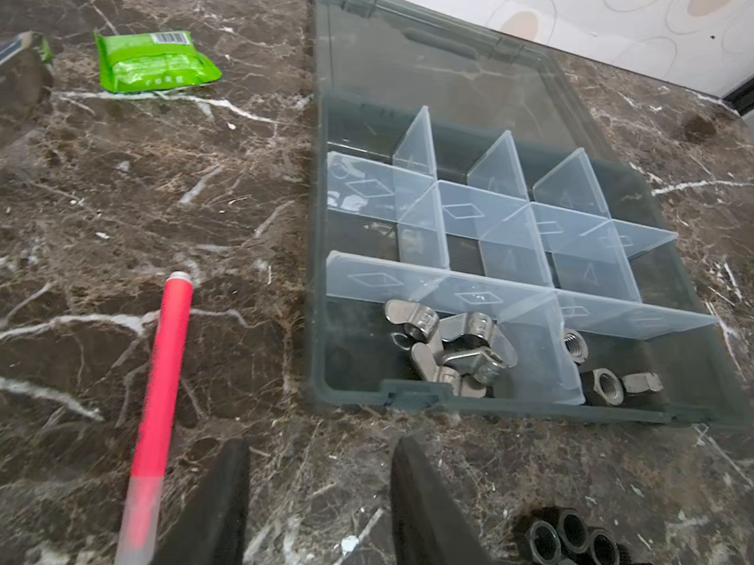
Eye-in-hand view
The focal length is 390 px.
**Question:** With pixel x growing to the right, is the x of the small green packet at pixel column 158, row 61 minus the x of the silver nut at pixel column 603, row 389 negative or positive?
**Answer:** negative

**Question:** If the robot clears objects from left to right in the image, which does it pick first, the small green packet at pixel column 158, row 61 or the silver nut at pixel column 603, row 389?
**Answer:** the small green packet

